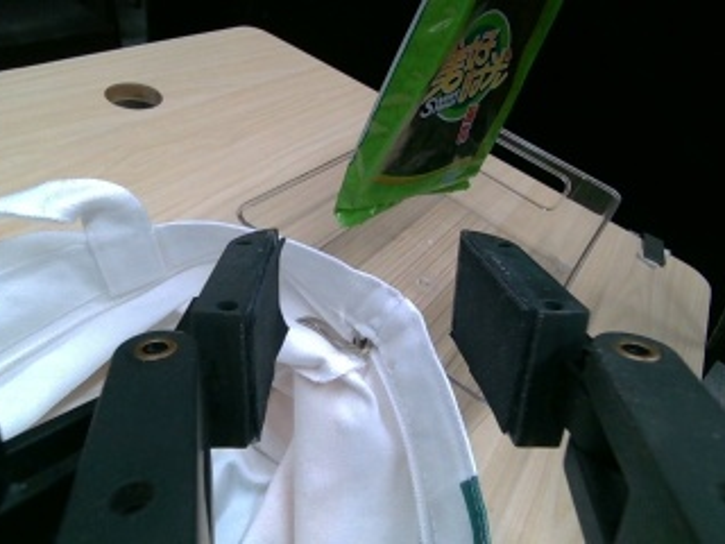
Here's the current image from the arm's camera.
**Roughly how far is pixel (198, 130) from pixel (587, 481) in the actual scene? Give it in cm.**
42.3

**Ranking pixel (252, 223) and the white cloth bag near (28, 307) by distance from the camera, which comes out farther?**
pixel (252, 223)

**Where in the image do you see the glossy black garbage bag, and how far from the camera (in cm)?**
not in frame

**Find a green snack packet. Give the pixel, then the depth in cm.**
(440, 96), 22.5 centimeters

